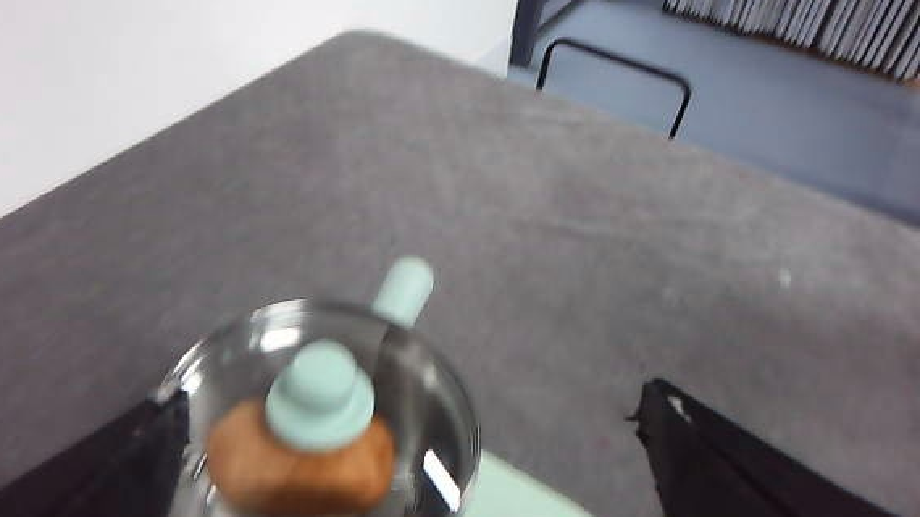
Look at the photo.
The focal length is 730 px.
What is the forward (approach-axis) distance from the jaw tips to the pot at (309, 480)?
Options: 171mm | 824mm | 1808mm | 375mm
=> 171mm
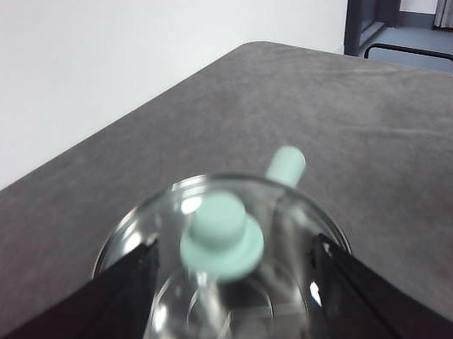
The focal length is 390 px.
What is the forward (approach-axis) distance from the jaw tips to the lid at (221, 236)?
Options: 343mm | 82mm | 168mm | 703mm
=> 82mm
